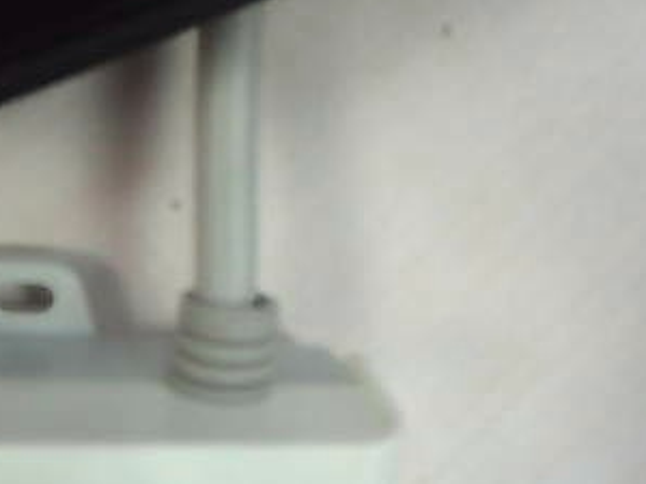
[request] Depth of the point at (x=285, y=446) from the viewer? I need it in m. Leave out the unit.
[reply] 0.094
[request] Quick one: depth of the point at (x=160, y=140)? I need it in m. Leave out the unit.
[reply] 0.097
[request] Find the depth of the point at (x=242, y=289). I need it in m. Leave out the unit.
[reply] 0.100
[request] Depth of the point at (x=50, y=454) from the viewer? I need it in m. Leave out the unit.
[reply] 0.087
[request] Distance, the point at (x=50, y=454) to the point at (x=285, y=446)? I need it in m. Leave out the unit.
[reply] 0.022
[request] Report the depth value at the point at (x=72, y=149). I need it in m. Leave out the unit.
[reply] 0.095
